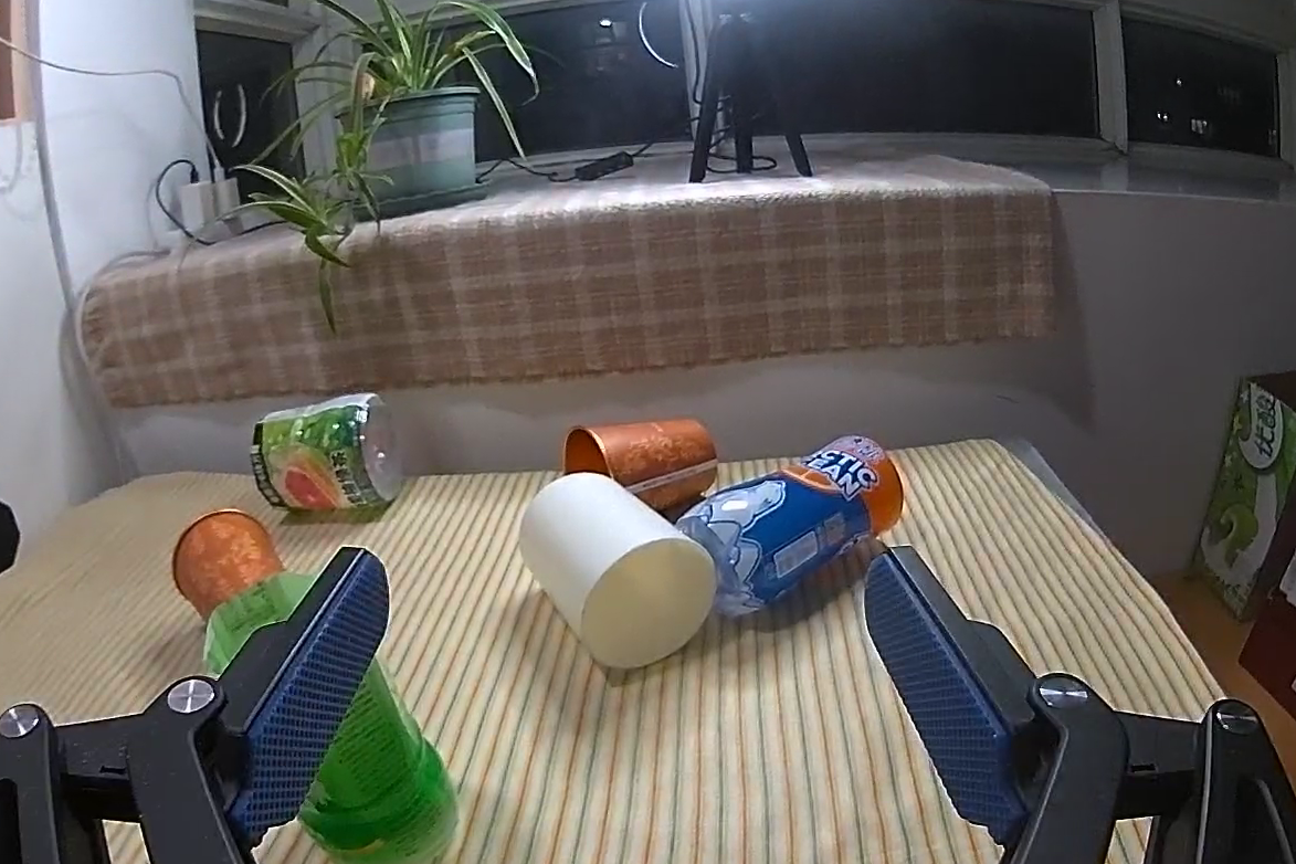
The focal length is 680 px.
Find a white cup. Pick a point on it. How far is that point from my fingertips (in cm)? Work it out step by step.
Where the fingertips would meet: pixel (632, 555), depth ≈ 12.9 cm
White cup: pixel (630, 583), depth ≈ 29.4 cm
Forward = object depth − fingertip depth = 29.4 − 12.9 = 16.5 cm
Right of the fingertips ≈ 0.0 cm
Down from the fingertips ≈ 6.0 cm
Straight-line distance = √(forward² + right² + down²) = √(16.5² + 0.0² + 6.0²) = 17.6 cm
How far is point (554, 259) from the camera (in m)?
0.501
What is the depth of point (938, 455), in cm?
46.9
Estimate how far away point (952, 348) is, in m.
0.508
